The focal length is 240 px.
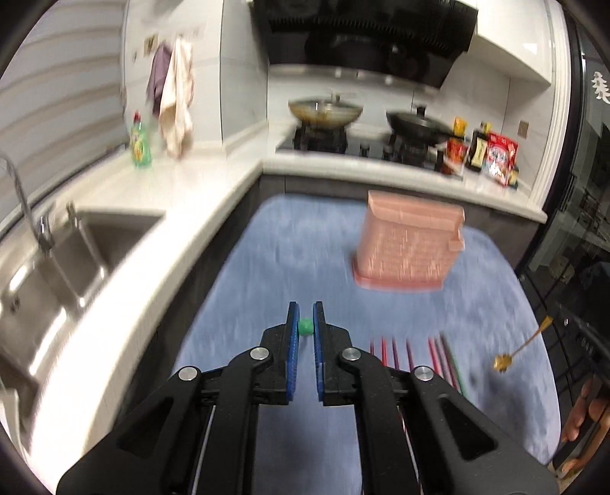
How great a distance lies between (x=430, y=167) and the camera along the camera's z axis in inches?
32.83

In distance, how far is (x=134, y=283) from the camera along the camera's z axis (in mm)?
289

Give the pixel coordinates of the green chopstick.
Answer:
(305, 326)

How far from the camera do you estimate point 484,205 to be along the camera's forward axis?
726mm

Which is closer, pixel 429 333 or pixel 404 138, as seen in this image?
pixel 429 333

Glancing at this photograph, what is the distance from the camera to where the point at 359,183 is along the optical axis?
29.86 inches

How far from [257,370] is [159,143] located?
0.960m

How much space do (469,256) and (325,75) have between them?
1.094m

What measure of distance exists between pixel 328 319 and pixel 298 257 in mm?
146

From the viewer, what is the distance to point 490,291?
397 mm

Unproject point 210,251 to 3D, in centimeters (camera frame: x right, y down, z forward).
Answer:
(-20.3, 0.8, 47.1)

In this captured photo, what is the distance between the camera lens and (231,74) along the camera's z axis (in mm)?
634

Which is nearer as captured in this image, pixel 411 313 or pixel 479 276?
pixel 411 313

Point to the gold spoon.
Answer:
(503, 362)

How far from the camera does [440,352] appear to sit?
295 mm

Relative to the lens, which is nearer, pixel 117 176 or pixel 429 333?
pixel 429 333

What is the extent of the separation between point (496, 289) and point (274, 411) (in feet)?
1.675

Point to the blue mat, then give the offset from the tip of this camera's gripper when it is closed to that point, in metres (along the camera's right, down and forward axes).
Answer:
(274, 267), offset (-0.056, 0.002, 0.294)

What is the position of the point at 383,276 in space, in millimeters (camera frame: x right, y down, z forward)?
(134, 50, 388)

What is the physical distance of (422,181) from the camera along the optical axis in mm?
710
